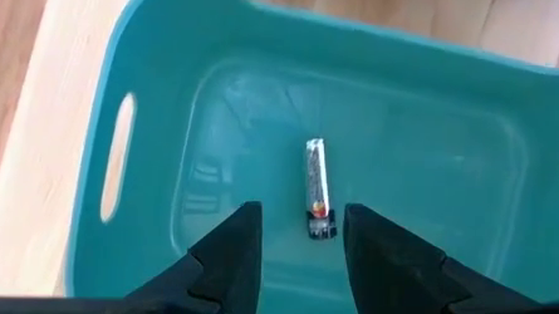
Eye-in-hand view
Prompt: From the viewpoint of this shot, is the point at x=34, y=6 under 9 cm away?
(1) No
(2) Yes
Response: (1) No

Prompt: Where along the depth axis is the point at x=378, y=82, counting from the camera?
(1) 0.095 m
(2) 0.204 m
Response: (2) 0.204 m

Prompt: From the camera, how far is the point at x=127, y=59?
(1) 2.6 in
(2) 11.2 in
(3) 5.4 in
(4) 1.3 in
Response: (3) 5.4 in

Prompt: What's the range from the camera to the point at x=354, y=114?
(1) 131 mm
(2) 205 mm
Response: (2) 205 mm

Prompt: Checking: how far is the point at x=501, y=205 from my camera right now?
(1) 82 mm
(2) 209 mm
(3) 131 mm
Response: (2) 209 mm

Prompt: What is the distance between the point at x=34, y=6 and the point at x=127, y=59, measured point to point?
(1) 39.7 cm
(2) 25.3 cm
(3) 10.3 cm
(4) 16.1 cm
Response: (3) 10.3 cm

